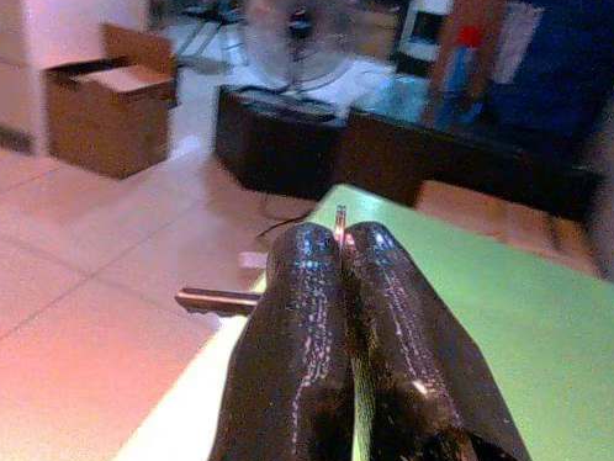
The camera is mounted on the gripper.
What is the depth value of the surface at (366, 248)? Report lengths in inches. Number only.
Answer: 3.3
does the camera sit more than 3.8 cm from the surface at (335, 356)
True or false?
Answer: true
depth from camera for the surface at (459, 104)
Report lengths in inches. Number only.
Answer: 45.6
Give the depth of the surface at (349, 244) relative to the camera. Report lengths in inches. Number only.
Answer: 3.6
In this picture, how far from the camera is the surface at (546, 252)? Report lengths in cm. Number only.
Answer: 85.1
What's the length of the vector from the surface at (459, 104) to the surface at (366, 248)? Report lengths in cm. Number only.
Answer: 116.7
